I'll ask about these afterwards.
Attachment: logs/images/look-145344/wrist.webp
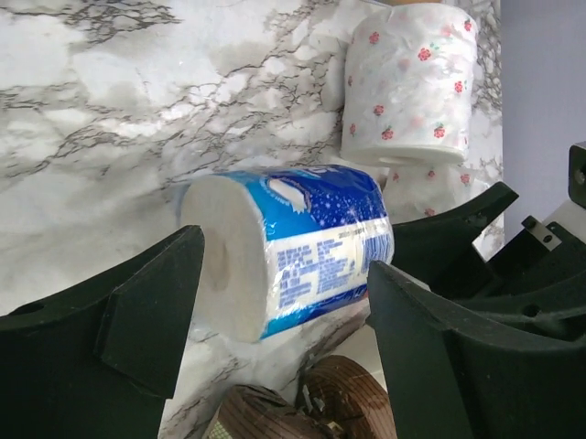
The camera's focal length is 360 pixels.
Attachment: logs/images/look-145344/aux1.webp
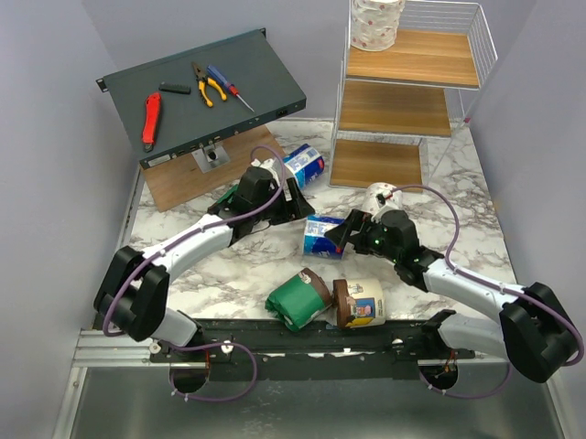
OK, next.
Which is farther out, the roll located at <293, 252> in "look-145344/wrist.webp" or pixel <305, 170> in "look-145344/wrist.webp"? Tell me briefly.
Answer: The more distant is pixel <305, 170> in "look-145344/wrist.webp".
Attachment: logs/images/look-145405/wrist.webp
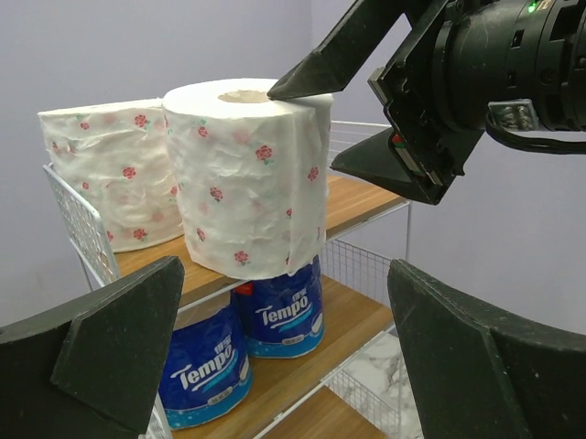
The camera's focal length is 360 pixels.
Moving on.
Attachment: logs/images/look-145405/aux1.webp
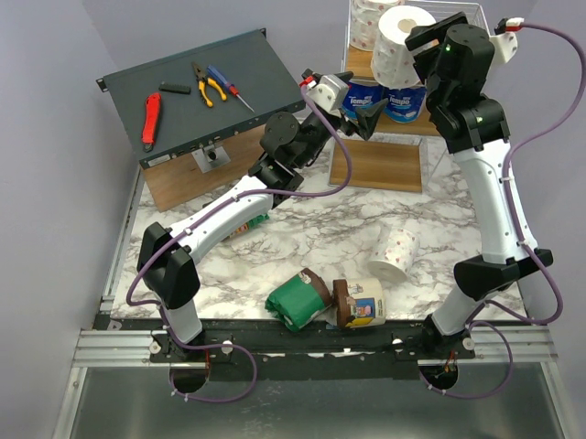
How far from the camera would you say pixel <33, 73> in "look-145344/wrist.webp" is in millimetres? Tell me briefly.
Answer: I'd estimate 195mm.
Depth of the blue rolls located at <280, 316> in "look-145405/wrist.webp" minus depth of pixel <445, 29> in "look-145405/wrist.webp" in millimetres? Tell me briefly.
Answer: Roughly 202mm farther from the camera.
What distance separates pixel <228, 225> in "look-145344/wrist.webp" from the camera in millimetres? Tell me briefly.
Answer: Depth: 201mm.
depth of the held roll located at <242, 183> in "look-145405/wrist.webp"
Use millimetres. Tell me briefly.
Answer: Looks like 211mm.
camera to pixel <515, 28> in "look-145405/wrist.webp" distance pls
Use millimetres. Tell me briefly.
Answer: The camera is 140mm from pixel <515, 28> in "look-145405/wrist.webp".
